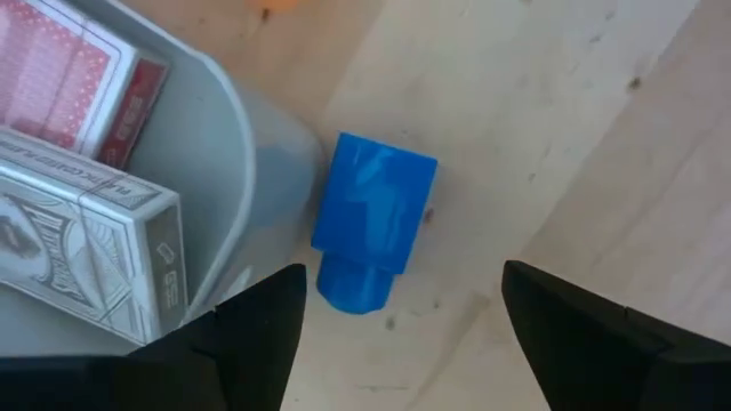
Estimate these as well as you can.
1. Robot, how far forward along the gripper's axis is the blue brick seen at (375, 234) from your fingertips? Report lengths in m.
0.007 metres
